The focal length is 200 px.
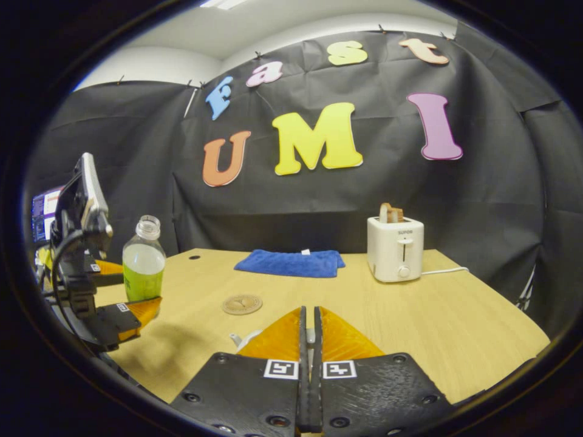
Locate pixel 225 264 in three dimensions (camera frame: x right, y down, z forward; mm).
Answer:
(-261, 197, 726)

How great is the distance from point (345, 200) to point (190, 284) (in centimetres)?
62.1

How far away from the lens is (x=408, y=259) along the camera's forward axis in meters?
0.409

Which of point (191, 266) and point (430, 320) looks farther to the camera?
point (191, 266)

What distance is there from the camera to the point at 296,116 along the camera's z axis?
801mm

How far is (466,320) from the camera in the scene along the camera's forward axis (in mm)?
196

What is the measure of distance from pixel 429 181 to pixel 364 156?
0.255 m

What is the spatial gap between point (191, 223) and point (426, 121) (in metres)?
1.338

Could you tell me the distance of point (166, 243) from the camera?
1148mm

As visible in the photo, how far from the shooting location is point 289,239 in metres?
0.842

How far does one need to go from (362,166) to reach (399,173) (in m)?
0.135

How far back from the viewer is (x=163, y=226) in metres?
1.154

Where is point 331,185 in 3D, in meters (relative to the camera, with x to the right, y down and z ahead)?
(0.149, -0.145, 0.739)

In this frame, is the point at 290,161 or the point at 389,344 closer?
the point at 389,344

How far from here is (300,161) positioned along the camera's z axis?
0.797m

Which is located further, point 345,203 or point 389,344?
point 345,203

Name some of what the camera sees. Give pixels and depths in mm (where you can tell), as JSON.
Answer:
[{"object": "wooden table", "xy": [470, 328]}, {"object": "blue cloth", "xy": [290, 263], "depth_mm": 653}, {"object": "white toaster", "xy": [396, 247], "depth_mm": 419}]

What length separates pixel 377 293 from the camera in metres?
0.392
